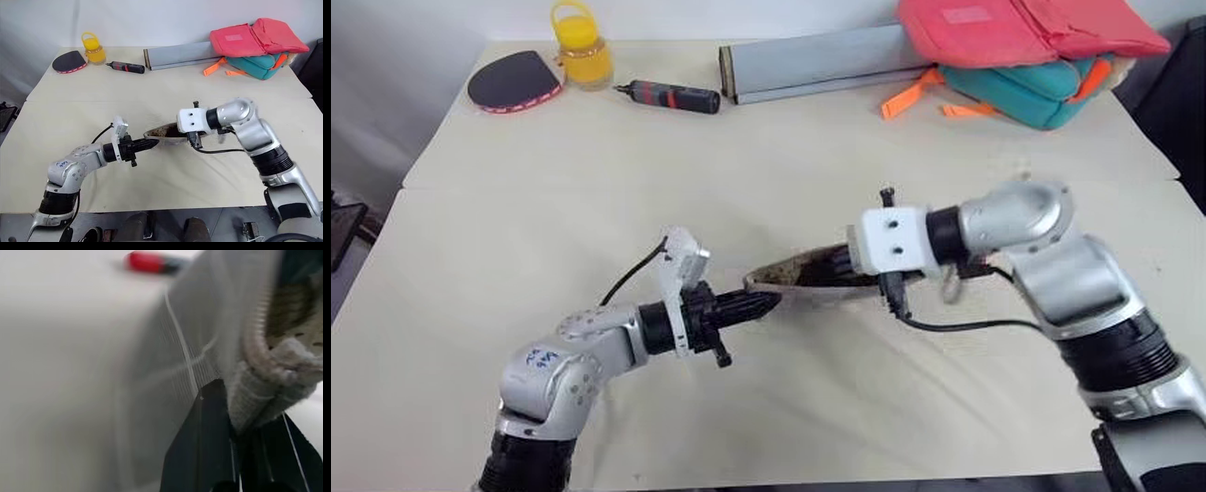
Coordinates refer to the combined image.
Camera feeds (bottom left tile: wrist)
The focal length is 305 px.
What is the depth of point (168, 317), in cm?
14.6
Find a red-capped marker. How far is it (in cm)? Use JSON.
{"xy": [152, 262], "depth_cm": 28.5}
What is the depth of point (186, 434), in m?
0.066
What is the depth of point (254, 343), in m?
0.061
